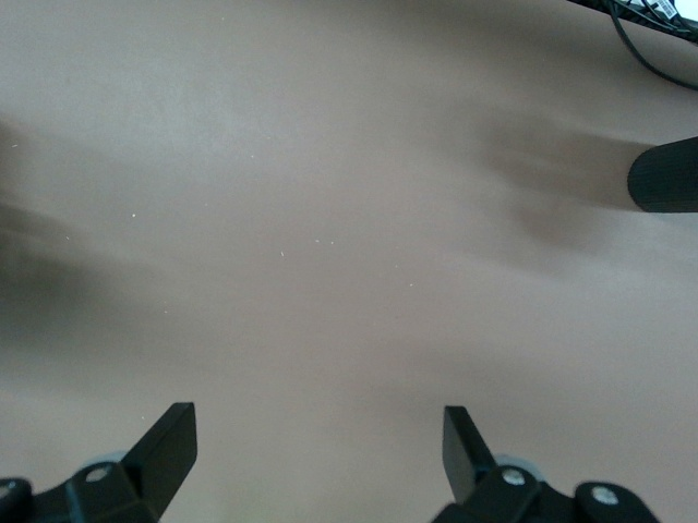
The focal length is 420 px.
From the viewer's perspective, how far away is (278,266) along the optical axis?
2.018 feet

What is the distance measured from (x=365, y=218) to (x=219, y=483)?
1.546 ft

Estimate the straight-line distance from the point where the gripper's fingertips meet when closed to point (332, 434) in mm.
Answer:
526

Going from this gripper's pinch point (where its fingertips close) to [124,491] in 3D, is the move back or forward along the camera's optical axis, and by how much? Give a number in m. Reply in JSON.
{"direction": "back", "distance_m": 0.060}

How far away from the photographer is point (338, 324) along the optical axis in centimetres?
62.7

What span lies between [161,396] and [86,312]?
0.167 m

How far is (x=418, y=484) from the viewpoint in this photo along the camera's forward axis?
2.165ft

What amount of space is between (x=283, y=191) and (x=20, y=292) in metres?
0.417

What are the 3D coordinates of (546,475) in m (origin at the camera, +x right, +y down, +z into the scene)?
(0.308, 0.336, 0.660)

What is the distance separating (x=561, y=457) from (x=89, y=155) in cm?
83.8

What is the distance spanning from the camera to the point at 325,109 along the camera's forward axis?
0.589 metres

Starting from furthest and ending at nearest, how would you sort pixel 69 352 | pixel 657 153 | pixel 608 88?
pixel 69 352 → pixel 608 88 → pixel 657 153

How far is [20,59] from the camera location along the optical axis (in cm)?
57.6

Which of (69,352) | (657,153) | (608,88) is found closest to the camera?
(657,153)

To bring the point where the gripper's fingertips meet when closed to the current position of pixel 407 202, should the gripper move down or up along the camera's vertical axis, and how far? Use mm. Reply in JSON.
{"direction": "up", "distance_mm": 147}

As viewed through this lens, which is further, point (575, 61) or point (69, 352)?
point (69, 352)

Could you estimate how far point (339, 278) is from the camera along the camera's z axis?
618 mm

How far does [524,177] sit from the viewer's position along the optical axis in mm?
603

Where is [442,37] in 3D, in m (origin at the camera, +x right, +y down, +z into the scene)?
(0.125, -0.312, 0.579)

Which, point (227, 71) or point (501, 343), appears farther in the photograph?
point (501, 343)

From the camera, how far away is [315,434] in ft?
2.126

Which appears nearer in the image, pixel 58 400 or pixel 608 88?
pixel 608 88

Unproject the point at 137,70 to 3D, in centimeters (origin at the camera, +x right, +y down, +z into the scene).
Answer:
(-29.6, -26.8, 58.0)

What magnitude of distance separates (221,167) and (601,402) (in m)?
0.672

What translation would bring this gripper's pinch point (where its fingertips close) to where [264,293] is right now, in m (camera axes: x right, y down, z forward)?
(-0.117, -0.015, 0.456)

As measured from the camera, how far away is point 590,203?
60.9cm

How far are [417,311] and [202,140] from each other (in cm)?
39.4
